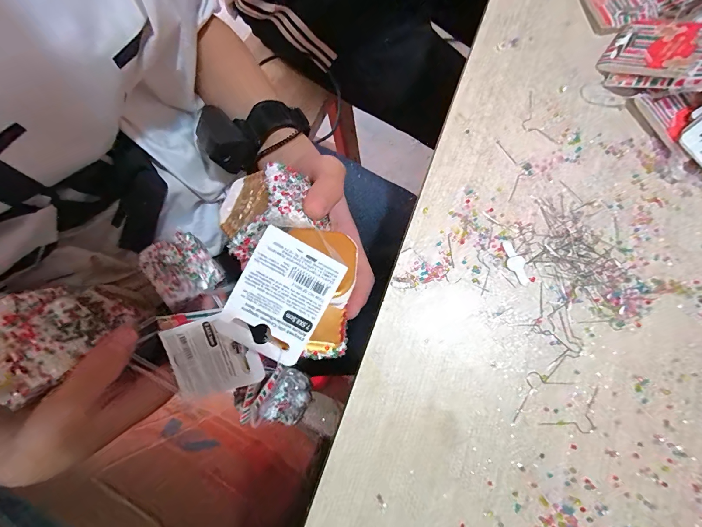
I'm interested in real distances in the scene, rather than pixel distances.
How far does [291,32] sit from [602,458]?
1.862 ft

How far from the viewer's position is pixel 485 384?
0.201 metres

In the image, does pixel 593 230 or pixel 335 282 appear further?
pixel 593 230

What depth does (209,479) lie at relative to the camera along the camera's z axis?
0.398m

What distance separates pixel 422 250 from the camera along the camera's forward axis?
0.220 m

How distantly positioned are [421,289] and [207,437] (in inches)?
17.43

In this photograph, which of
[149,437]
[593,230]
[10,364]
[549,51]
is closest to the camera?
[10,364]

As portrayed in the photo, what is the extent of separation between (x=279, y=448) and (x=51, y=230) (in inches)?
19.83

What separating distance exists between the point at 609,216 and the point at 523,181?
0.202 ft

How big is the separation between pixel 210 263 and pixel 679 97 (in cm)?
35.9

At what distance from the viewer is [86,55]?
187mm

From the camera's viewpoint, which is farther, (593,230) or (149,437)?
(149,437)

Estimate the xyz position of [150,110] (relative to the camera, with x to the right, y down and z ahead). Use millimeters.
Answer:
(-172, -131, 284)

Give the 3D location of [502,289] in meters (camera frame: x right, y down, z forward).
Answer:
(0.098, 0.017, 0.214)

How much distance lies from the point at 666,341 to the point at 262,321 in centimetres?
24.8

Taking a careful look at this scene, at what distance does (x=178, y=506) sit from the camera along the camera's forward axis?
336 millimetres

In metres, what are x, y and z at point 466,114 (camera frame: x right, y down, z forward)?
(0.084, -0.108, 0.241)

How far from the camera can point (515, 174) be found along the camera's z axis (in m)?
0.232

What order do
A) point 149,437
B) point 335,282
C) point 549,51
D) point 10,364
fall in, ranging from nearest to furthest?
point 335,282, point 10,364, point 549,51, point 149,437

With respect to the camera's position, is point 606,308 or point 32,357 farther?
point 606,308

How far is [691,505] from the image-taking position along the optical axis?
18.9cm

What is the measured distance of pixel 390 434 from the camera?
0.639ft

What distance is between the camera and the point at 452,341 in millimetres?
205
